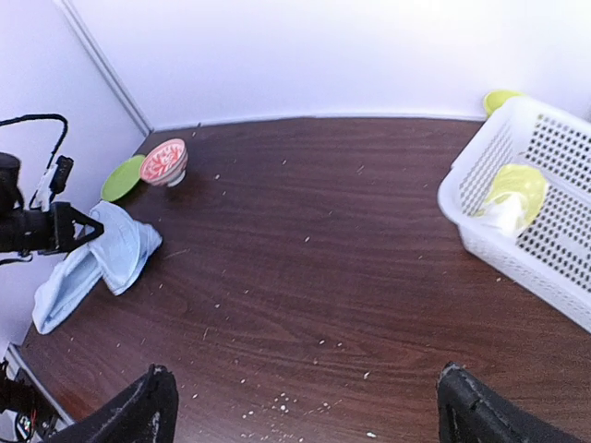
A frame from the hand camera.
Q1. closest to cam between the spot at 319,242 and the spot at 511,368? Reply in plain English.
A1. Comparing the spot at 319,242 and the spot at 511,368, the smaller distance from the camera belongs to the spot at 511,368.

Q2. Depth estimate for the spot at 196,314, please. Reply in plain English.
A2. As far as I can tell, the spot at 196,314 is 42.0 cm from the camera.

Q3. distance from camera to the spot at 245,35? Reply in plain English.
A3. The z-distance from the camera to the spot at 245,35 is 53.7 cm.

